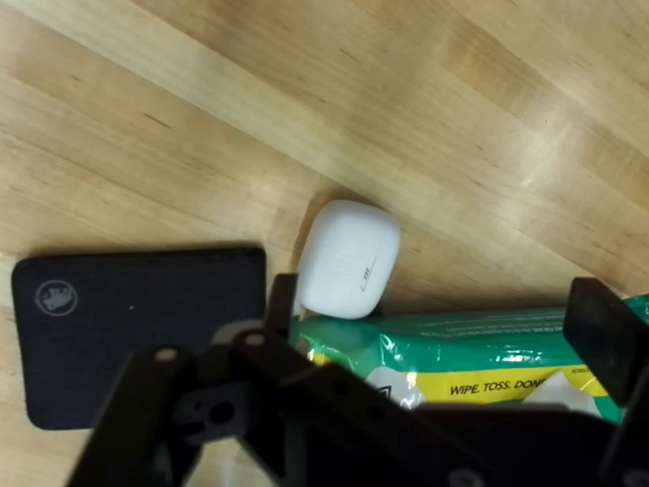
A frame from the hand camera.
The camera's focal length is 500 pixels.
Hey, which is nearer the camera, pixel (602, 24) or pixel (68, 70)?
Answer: pixel (68, 70)
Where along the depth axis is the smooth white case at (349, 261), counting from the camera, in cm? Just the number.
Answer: 24.9
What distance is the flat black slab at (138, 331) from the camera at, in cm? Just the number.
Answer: 25.4
